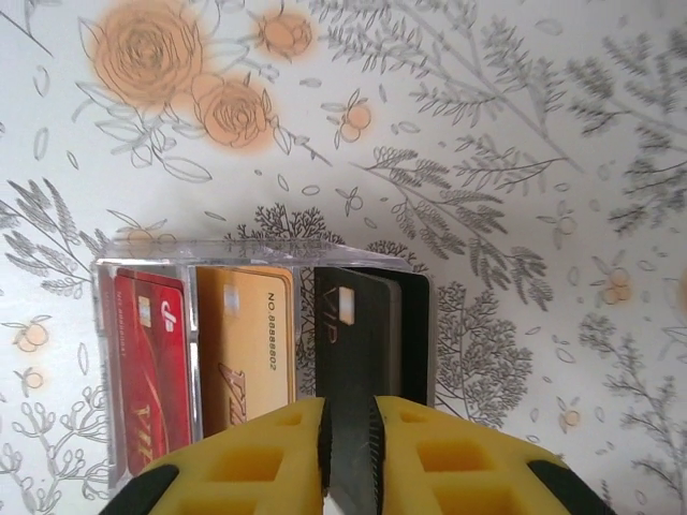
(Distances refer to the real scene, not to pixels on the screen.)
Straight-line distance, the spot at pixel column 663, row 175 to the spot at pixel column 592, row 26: 7.6 cm.
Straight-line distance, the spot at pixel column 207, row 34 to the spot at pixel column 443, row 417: 17.1 cm.
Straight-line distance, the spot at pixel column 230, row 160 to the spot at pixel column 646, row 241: 19.6 cm.
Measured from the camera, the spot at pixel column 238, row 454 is 6.9 cm away.
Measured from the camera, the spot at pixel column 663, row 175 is 19.4 cm away.
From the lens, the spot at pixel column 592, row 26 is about 18.4 cm away.
